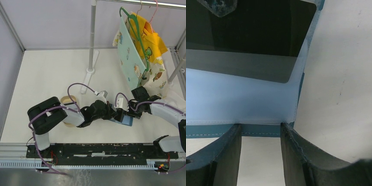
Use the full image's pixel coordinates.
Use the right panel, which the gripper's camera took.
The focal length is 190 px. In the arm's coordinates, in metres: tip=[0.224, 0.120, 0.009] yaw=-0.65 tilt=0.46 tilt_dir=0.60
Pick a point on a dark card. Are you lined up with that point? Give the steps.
Dark card: at (231, 39)
Going straight down, the gripper lands at: (260, 125)
Offset right in the picture ≈ -0.017 m
Offset up in the picture ≈ 0.067 m
Picture right, in the arm's axes = (cos(yaw), sin(yaw)) = (cos(-0.65), sin(-0.65)) = (0.796, -0.605)
Picture up, in the arm's axes = (-sin(yaw), cos(yaw)) = (0.605, 0.796)
Move = offset right × picture right + offset up × picture up = -0.017 × (0.796, -0.605) + 0.067 × (0.605, 0.796) = (0.027, 0.064) m
Target = tip + move = (0.224, 0.120) + (0.027, 0.064) = (0.251, 0.184) m
Distance to move = √(0.027² + 0.064²) = 0.069 m
Lined up (within 0.02 m)? 0.069 ≥ 0.02, so no
